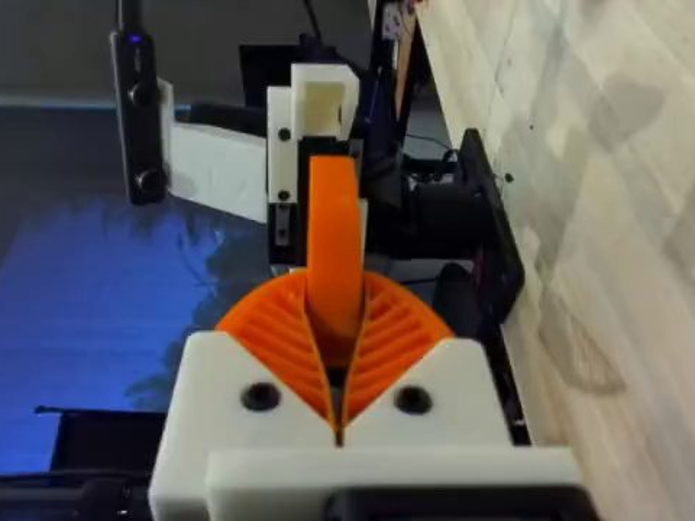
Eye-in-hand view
Point (112, 251) vs point (581, 404): is the first one farther from the camera?
A: Yes
B: No
A
What is the true 3D distance from point (581, 404) to point (6, 303)?
A: 195.6 inches
B: 116.3 inches
C: 69.2 inches
B
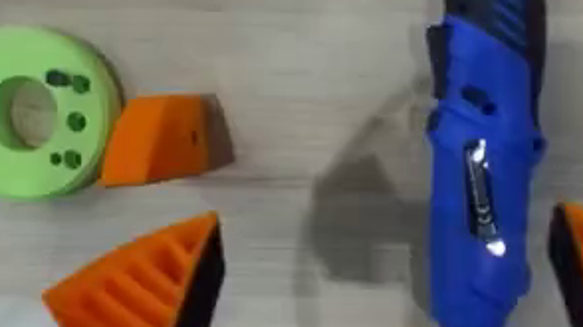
What is the true 3D distance from point (391, 242) to point (367, 2)?
A: 4.8 inches
B: 3.0 inches
A
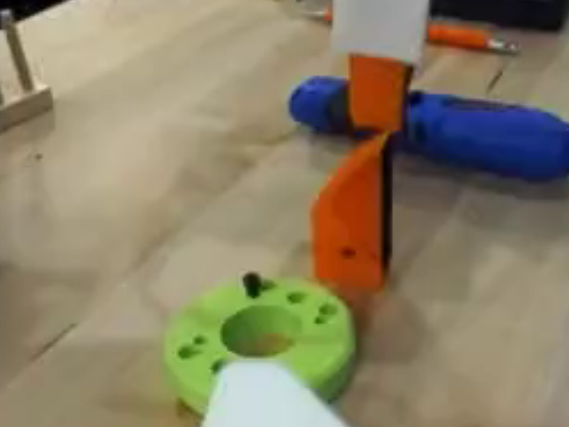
What is the true 3D distance from point (21, 418) to point (386, 79)?
A: 4.8 inches
B: 2.7 inches
C: 8.6 inches
D: 1.5 inches
C
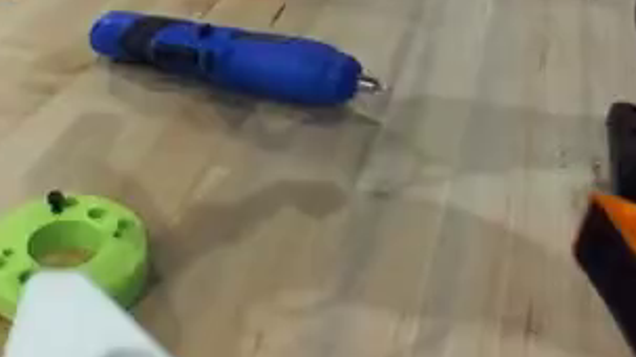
What is the true 3D distance from point (351, 208) to point (628, 129)?
A: 8.4 inches
B: 5.1 inches
C: 23.1 inches
D: 14.0 inches
A
